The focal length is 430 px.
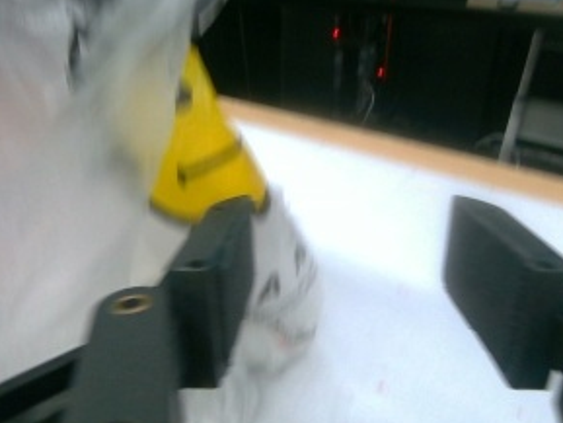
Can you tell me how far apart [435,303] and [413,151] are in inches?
11.36

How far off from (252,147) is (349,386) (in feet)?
1.109

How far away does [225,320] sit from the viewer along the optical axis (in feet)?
0.262

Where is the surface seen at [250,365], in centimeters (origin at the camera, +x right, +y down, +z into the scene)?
(-1.7, 8.5, 23.4)

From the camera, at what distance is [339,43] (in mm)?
1861

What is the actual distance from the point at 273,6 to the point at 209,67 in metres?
0.331

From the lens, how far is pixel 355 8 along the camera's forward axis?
1.124 metres

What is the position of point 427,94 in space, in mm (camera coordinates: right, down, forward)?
(653, -521, 1842)

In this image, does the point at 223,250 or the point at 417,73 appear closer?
the point at 223,250

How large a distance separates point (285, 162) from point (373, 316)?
0.785 feet

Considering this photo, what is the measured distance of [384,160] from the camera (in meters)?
0.460

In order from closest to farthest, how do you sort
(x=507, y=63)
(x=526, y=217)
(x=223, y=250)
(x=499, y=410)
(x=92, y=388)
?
(x=92, y=388) → (x=223, y=250) → (x=499, y=410) → (x=526, y=217) → (x=507, y=63)

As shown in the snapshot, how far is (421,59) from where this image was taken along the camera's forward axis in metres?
1.818

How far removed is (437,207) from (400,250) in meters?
0.073

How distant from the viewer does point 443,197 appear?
38.4cm

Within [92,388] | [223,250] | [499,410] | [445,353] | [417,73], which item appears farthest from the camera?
[417,73]

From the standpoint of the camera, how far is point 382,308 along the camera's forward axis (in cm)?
27.7

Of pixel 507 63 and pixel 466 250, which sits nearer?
pixel 466 250

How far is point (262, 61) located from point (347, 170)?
1.165 m

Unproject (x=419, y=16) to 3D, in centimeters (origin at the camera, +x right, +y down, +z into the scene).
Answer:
(34.7, -48.7, 103.3)

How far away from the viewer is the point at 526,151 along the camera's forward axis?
63.39 inches

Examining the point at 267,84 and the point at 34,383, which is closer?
the point at 34,383

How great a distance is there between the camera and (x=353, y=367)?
0.793ft
